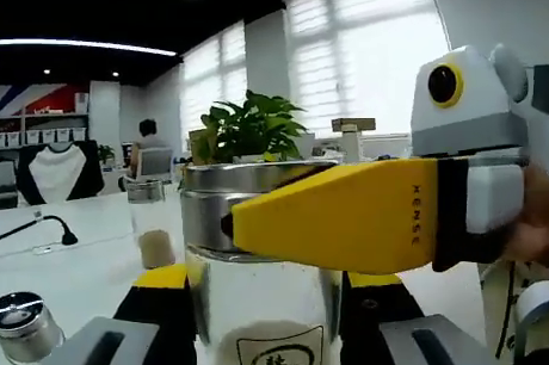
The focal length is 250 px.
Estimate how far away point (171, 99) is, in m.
4.39
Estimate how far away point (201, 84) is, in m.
3.78
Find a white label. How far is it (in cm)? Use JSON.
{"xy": [270, 362], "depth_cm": 6.1}
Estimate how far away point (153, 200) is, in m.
0.30
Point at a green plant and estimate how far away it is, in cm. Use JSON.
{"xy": [259, 127], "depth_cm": 82.9}
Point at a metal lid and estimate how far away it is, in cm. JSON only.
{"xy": [257, 177], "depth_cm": 7.0}
